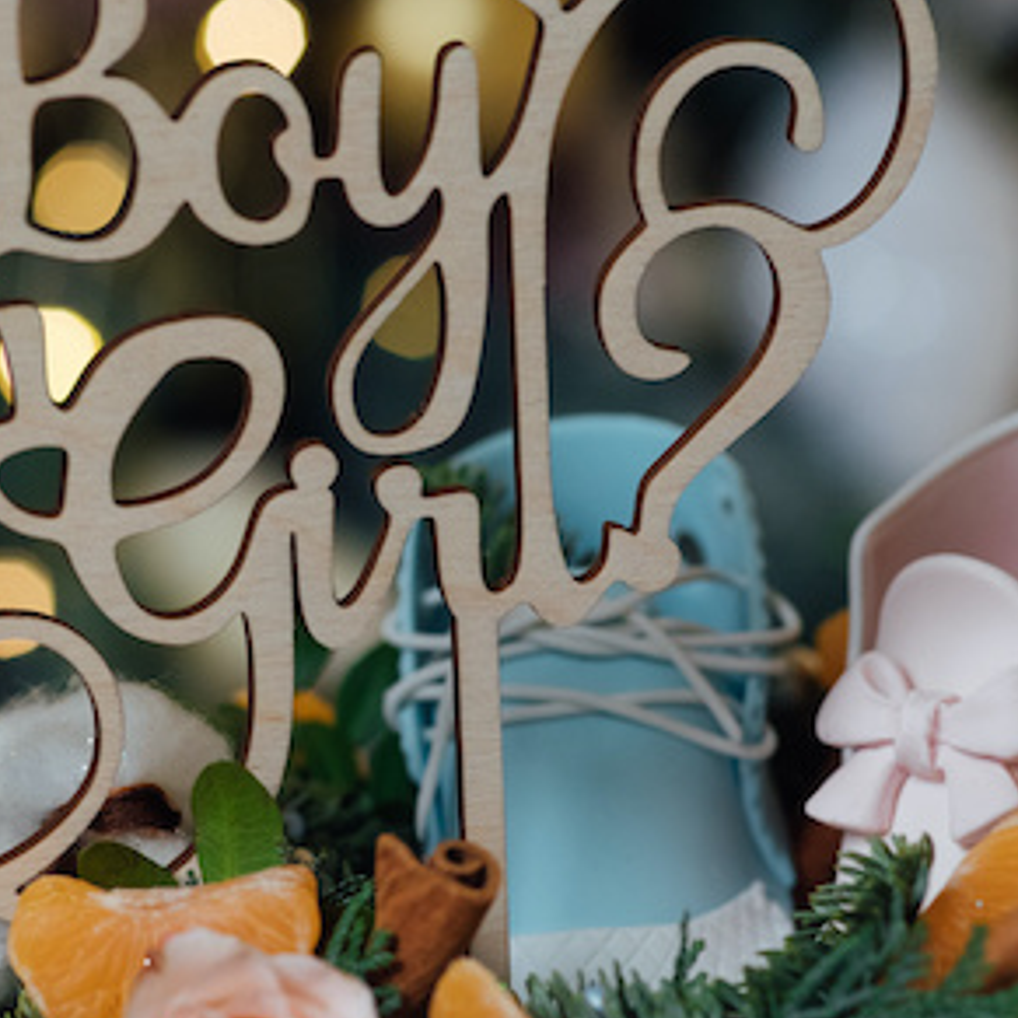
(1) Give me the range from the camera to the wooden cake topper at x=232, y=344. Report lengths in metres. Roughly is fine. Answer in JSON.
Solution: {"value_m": 0.40}
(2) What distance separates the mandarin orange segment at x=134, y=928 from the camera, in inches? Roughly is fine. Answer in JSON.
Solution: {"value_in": 15}
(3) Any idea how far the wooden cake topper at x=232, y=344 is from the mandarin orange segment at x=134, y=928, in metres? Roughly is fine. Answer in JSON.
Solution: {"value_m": 0.07}
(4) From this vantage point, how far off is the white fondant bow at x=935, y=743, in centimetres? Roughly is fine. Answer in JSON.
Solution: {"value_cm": 43}
